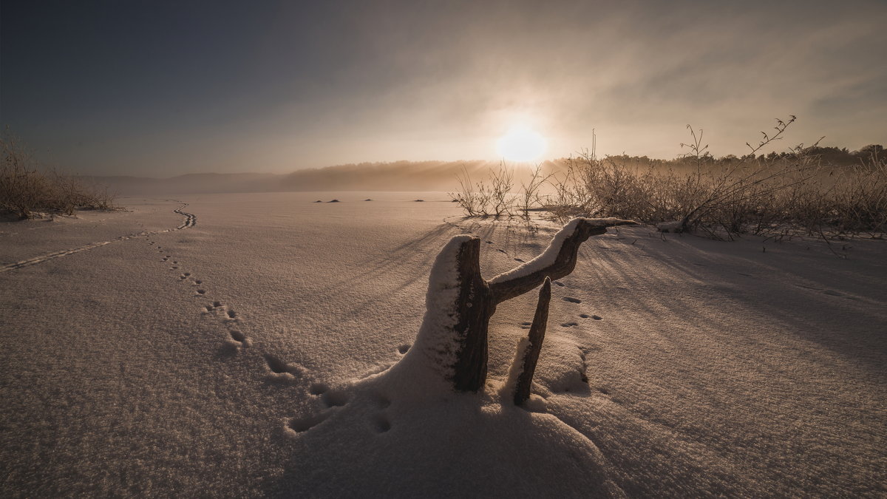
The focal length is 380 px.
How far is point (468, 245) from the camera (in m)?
1.06
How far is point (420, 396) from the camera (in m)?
1.08
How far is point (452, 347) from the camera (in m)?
1.09
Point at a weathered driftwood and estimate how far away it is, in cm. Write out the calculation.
Location: (500, 291)
Edge pixels: (451, 380), (580, 219)
Span in the image = √((580 − 451)² + (380 − 219)²) = 206 px
Real span ≈ 60.0 cm
Depth = focal length × real span ÷ span in the image = 380 × 60.0 ÷ 206 = 110.7 cm
